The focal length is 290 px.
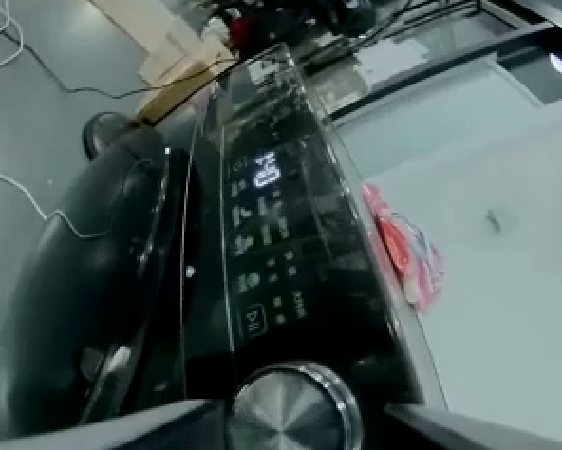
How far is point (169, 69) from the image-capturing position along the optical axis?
1499 millimetres

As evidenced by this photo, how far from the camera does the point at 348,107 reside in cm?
187.6

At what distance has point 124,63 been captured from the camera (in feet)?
5.737

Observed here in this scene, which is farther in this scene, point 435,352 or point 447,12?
point 447,12

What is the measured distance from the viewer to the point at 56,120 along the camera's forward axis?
4.205 feet

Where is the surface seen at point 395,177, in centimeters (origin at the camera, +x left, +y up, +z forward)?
(-45.0, 19.7, 108.6)

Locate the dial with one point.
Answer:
(291, 430)

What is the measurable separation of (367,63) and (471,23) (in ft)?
3.070

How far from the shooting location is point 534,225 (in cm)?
72.7

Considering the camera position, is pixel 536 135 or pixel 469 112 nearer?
pixel 536 135

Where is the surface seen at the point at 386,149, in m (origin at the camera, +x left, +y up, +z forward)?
(-0.613, 0.461, 1.625)

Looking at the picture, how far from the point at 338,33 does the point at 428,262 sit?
33.42 inches

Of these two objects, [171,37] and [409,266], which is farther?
[171,37]

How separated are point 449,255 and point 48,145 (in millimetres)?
1801

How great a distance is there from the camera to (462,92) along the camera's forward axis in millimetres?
1557

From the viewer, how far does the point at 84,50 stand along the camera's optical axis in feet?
5.058

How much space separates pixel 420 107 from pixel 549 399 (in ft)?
5.573

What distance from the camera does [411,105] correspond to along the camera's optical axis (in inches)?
67.40
